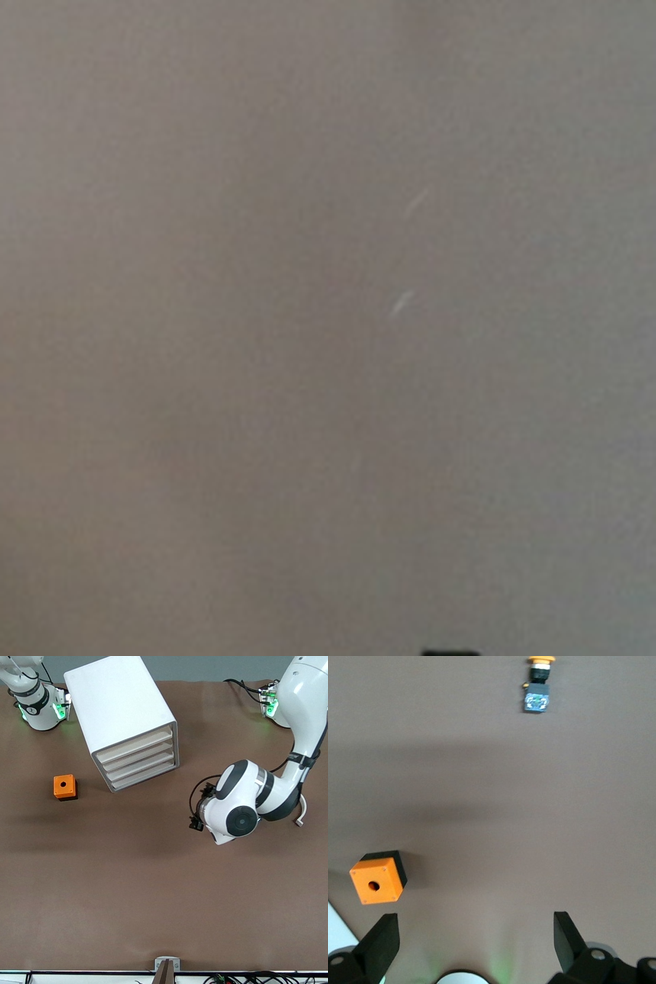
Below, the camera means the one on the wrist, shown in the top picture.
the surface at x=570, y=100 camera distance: 24.7 centimeters.
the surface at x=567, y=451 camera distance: 28.8 centimeters.
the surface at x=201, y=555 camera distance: 34.1 centimeters.
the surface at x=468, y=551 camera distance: 31.2 centimeters.
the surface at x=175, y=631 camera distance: 36.0 centimeters.
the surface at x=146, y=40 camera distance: 26.6 centimeters.
